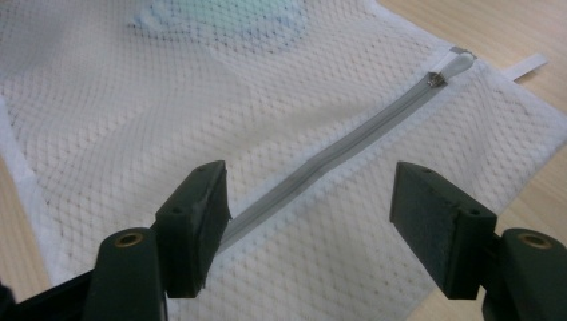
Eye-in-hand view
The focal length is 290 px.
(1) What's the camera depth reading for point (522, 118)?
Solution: 18 centimeters.
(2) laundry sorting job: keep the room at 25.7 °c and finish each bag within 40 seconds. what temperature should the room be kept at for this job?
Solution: the room should be kept at 25.7 °c.
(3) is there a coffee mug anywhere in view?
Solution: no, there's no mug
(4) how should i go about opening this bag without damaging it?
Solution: hold the fabric flat near the zipper's end and pull the slider gently along its track so the mesh doesn't snag.
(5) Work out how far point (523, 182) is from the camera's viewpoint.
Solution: 16 centimeters.
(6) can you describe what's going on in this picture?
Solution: a white mesh bag with a grey zipper lies on a light wood-look surface, with something pale teal near the top edge. two dark gripper fingers reach in from the bottom, one on each side of the zipper.
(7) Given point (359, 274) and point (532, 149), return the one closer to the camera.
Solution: Point (359, 274).
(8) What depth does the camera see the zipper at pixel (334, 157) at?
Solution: 17 centimeters.
